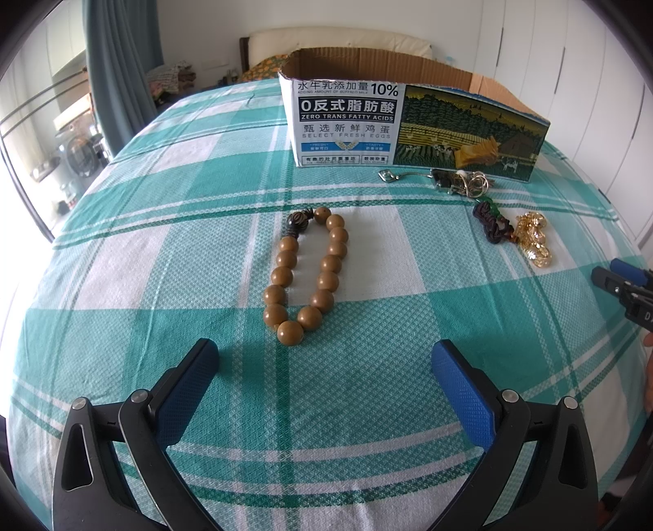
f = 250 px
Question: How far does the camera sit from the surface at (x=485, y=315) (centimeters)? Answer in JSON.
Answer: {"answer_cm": 12.2}

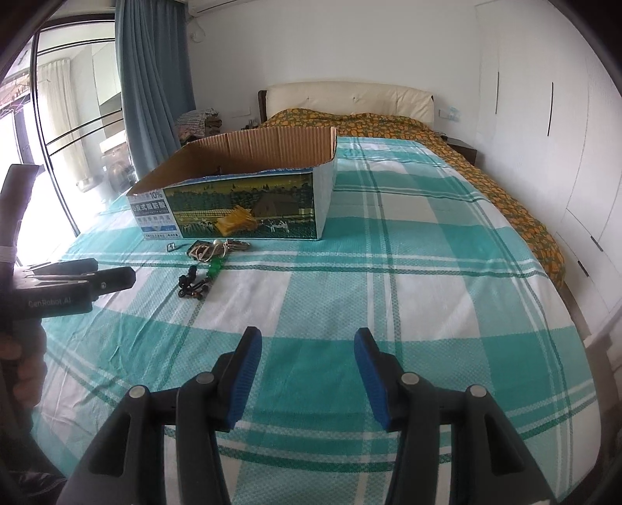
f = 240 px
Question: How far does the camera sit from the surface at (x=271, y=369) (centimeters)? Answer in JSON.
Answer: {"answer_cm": 16.3}

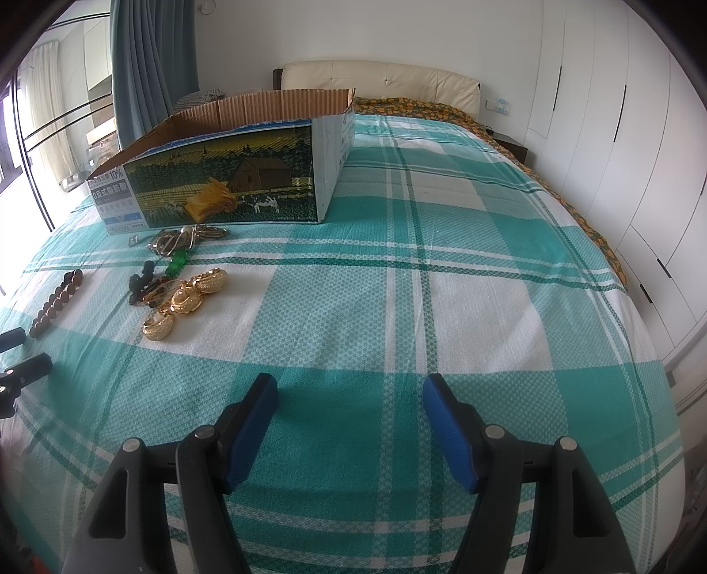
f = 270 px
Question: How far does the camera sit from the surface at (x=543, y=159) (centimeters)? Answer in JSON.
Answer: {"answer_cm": 172.7}

